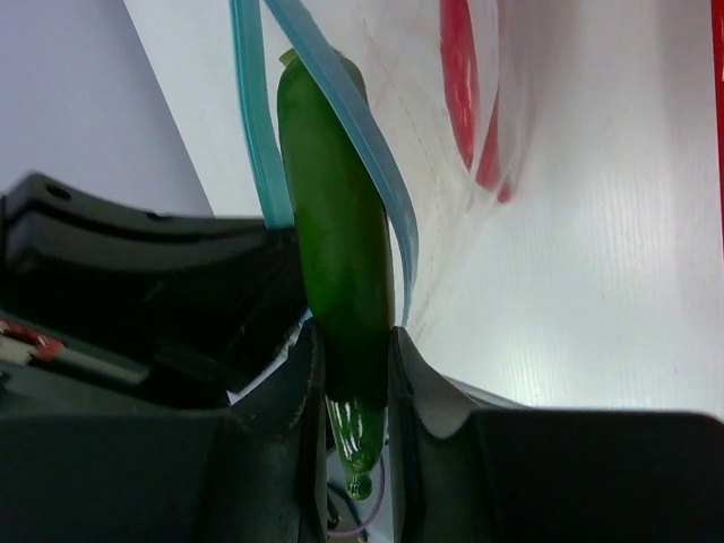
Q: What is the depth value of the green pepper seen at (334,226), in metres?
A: 0.119 metres
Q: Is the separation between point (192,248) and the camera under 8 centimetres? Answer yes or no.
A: no
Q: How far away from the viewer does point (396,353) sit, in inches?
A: 4.4 inches
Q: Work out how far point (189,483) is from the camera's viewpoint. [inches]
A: 1.2 inches
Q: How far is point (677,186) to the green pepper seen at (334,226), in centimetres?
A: 20.6 centimetres
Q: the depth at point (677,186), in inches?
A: 9.0 inches
